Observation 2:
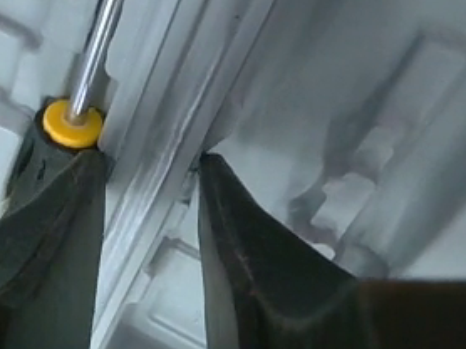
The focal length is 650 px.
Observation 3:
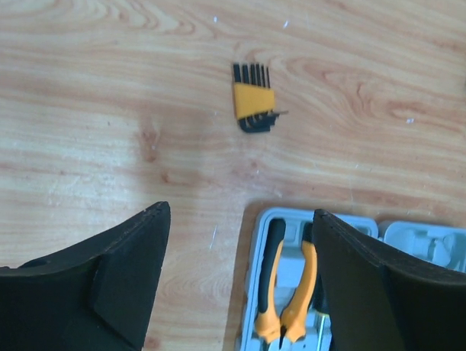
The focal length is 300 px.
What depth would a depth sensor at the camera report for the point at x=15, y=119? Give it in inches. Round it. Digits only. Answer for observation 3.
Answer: 9
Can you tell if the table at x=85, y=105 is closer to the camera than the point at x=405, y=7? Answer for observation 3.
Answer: yes
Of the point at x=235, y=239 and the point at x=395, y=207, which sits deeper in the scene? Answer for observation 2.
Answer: point at x=395, y=207
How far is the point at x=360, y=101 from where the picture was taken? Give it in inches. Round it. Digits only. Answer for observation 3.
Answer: 11
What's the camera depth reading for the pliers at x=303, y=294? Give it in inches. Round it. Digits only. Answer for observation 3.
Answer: 10
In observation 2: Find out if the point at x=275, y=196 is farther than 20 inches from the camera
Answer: no
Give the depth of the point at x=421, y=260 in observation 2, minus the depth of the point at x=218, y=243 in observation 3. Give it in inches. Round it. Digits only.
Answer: -4
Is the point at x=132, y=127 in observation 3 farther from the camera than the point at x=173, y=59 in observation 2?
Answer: yes
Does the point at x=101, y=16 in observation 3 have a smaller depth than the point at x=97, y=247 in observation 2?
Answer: no
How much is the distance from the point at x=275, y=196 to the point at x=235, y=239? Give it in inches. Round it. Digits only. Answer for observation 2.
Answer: 3
